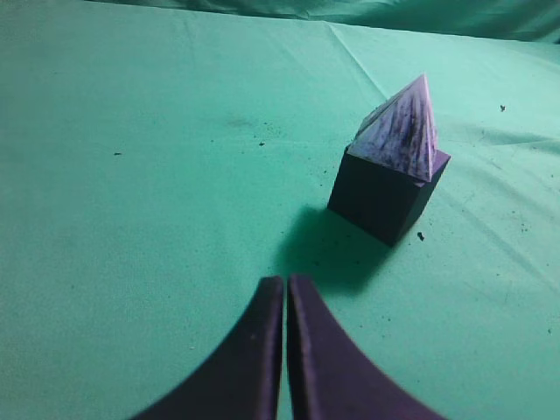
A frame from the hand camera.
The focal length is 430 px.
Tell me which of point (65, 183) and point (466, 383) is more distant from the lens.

point (65, 183)

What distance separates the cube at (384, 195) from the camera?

about 10.9 inches

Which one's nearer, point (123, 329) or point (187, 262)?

point (123, 329)

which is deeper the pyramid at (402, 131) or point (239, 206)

point (239, 206)

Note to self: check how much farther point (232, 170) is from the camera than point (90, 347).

about 4.9 inches

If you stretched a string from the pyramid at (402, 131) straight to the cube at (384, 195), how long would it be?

about 1.6 inches

